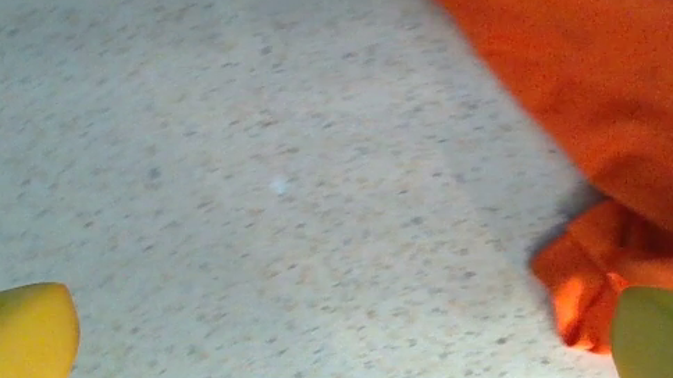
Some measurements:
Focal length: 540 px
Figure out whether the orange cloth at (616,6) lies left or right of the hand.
right
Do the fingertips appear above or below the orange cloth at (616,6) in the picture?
below
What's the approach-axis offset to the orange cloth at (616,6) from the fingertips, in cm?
19.2 centimetres
